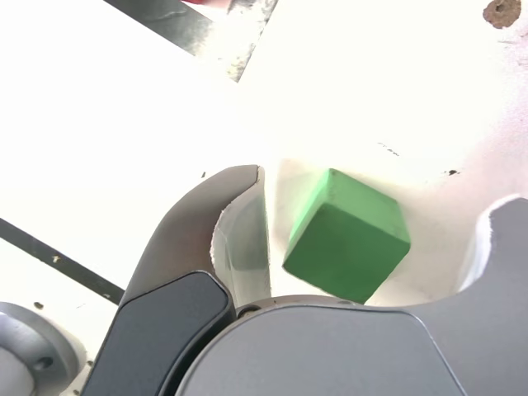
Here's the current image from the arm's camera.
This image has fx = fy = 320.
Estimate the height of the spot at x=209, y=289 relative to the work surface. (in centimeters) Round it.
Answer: ~11cm
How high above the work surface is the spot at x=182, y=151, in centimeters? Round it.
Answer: ~0cm
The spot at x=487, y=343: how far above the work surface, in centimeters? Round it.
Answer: ~11cm
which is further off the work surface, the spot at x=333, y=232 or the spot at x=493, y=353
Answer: the spot at x=493, y=353
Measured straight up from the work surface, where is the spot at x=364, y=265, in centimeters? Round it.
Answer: ~4cm
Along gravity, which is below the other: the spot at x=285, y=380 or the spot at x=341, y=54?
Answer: the spot at x=341, y=54
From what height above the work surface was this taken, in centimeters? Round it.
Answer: ~16cm
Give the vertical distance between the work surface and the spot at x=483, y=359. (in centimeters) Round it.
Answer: ~11cm
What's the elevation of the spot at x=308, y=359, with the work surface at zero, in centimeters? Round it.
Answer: ~12cm
